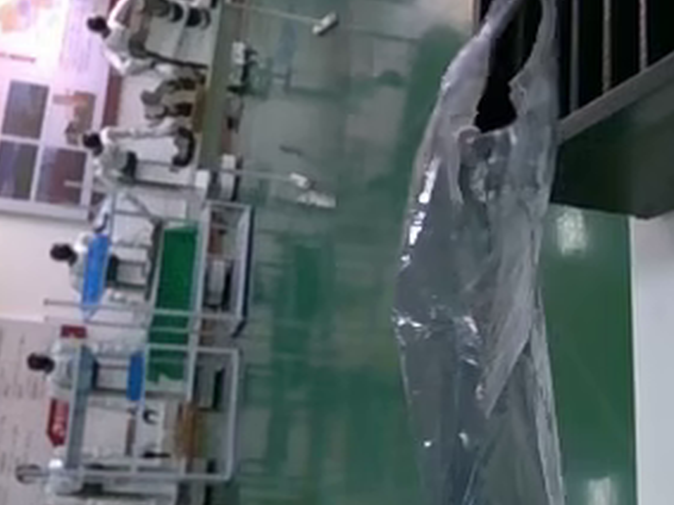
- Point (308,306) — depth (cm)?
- 519 centimetres.
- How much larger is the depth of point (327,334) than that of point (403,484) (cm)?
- 135 centimetres.
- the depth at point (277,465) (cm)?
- 545 centimetres.
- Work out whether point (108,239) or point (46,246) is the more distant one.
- Point (46,246).
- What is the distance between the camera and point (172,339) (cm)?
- 671 centimetres.
